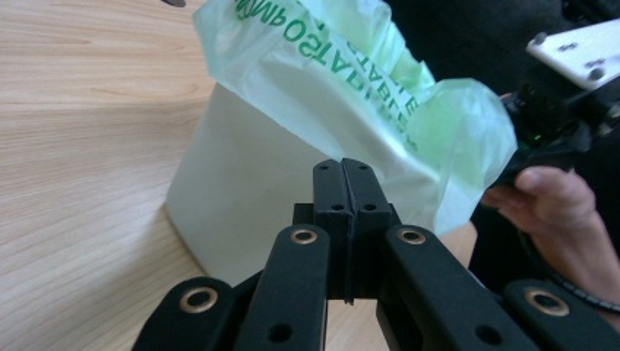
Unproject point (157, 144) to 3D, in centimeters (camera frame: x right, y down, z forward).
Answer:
(-11.9, -2.4, 24.8)

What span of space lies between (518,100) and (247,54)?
0.222 meters

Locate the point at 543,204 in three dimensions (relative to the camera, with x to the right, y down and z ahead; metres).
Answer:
(0.173, 0.021, 0.231)

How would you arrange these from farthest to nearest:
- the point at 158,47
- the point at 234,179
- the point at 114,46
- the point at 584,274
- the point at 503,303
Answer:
the point at 158,47 > the point at 114,46 > the point at 584,274 > the point at 234,179 > the point at 503,303

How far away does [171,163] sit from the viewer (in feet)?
0.803

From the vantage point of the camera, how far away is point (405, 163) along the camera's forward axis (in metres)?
0.127

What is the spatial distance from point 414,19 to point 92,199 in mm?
1281

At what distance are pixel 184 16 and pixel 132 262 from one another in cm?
32.9

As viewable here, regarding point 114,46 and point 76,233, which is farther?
point 114,46

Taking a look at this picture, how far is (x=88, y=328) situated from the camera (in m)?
0.154

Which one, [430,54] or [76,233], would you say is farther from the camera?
[430,54]

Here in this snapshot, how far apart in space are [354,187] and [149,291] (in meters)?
0.151

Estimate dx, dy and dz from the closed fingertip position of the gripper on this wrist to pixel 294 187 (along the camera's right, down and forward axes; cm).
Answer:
(-1.7, -0.1, 3.7)

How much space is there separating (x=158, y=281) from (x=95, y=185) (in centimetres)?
7.5

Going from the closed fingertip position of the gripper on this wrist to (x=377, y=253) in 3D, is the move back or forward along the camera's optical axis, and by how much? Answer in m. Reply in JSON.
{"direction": "back", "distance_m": 0.032}

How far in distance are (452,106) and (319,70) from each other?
7.7cm

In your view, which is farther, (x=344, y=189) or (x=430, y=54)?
(x=430, y=54)

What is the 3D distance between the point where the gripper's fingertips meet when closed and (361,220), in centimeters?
3.4

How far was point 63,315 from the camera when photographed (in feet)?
0.498

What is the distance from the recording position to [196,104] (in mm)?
304

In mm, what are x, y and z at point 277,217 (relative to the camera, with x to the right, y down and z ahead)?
(-16, 22, 163)

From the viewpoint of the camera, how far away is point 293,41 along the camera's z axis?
13.5 centimetres

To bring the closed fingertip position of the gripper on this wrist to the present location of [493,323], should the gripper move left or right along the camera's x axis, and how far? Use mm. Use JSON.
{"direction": "right", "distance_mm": 18}

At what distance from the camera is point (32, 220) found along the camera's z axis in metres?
0.169

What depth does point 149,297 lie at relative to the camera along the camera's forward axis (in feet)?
0.585

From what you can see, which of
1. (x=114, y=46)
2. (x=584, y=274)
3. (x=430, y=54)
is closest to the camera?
(x=584, y=274)

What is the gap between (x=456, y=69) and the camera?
1.149 meters
